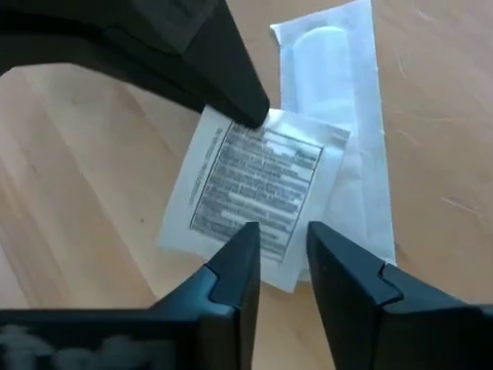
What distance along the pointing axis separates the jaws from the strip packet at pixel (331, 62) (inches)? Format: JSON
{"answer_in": 0.8}

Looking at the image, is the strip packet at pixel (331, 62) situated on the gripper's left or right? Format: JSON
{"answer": "right"}

